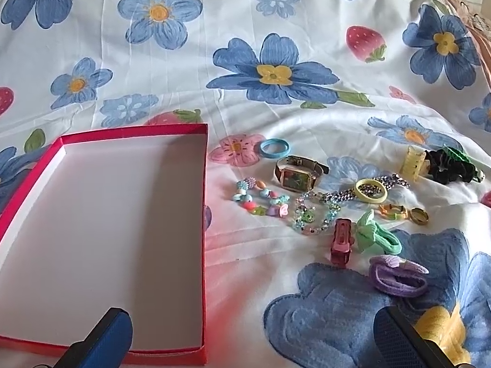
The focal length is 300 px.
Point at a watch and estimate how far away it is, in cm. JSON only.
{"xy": [297, 174], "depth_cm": 32.6}
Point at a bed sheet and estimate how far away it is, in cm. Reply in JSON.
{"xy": [332, 55], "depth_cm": 62.9}
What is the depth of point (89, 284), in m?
0.211
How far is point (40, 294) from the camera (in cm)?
19.6
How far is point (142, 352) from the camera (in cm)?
15.2
